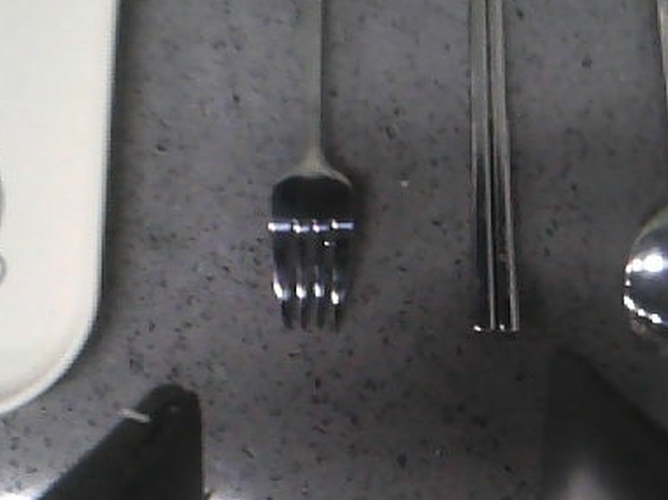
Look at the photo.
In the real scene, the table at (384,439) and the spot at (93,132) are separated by 125 mm, point to point.
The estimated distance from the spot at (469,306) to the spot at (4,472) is 141 mm.
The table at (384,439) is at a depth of 256 mm.
